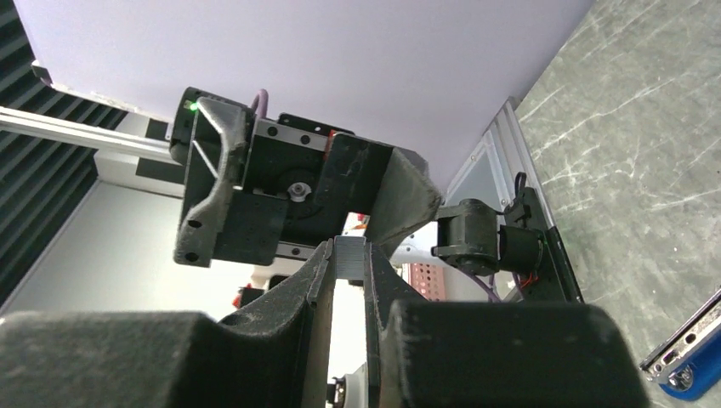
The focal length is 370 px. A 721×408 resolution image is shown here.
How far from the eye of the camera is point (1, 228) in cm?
262.9

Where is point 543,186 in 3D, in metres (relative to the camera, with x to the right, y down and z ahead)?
(0.257, -0.023, 0.536)

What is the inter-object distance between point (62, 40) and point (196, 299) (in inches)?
108.52

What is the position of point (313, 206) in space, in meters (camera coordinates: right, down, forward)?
(-0.036, 0.003, 0.248)

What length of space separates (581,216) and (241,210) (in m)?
0.411

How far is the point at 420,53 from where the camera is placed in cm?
61.3

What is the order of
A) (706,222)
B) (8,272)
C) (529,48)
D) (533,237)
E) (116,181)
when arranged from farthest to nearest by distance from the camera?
(116,181)
(8,272)
(529,48)
(533,237)
(706,222)

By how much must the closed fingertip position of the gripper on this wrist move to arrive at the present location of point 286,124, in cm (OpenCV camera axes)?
(-4.3, -6.6, 7.5)

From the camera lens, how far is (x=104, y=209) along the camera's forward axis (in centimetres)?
330.9

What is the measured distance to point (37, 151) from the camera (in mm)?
2840

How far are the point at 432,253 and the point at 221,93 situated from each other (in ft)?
1.731

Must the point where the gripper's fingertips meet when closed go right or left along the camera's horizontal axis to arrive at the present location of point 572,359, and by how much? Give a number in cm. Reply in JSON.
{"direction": "right", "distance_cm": 2.3}

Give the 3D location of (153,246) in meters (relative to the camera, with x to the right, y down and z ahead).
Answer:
(-1.883, 0.393, 3.228)

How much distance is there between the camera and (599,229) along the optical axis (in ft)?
1.390

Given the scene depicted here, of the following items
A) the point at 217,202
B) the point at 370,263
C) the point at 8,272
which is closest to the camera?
the point at 370,263

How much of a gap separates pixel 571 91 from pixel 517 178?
0.469 ft

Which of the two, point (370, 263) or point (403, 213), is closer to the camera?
point (370, 263)

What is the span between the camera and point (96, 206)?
3.310 metres

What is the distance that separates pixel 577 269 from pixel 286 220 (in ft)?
1.220

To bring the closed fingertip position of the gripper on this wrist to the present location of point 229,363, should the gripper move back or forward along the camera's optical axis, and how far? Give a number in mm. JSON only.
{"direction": "back", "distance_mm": 108}

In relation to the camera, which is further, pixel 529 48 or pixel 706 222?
pixel 529 48

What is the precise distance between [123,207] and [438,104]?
3.590 meters

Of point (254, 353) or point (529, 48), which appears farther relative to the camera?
point (529, 48)

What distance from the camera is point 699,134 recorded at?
0.338 meters

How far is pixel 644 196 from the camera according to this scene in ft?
1.237

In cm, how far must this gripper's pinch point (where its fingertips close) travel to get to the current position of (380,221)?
7.7

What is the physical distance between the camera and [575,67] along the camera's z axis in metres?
0.519
